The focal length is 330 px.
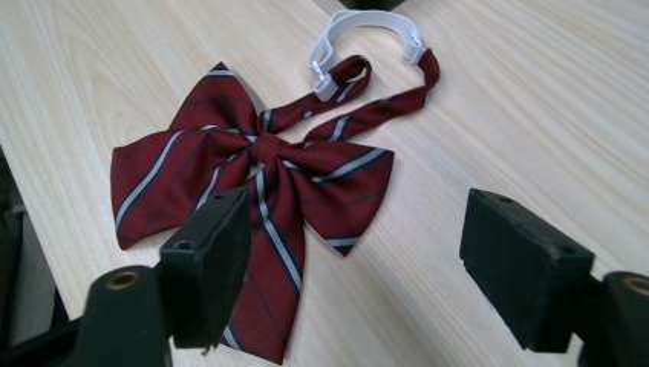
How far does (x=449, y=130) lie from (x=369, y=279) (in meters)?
0.092

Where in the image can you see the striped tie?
(253, 167)

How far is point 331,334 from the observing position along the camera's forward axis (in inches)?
6.05

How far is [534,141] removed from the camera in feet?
0.582

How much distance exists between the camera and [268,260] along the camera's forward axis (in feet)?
0.530

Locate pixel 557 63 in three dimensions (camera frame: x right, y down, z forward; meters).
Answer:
(0.136, -0.070, 0.193)

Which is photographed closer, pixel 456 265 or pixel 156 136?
pixel 456 265

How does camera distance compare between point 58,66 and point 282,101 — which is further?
point 58,66

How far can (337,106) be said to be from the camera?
0.637 ft

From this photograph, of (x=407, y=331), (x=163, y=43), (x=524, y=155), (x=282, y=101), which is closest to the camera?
(x=407, y=331)

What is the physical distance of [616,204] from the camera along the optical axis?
163 mm

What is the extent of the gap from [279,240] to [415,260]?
6.7 centimetres

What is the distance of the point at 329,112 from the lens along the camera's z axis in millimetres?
195

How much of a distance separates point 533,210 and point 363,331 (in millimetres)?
103

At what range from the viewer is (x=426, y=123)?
18.6 cm

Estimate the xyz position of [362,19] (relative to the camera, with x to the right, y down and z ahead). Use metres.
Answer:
(0.024, -0.105, 0.211)

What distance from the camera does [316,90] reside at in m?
0.185

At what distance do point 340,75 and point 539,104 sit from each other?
0.112m
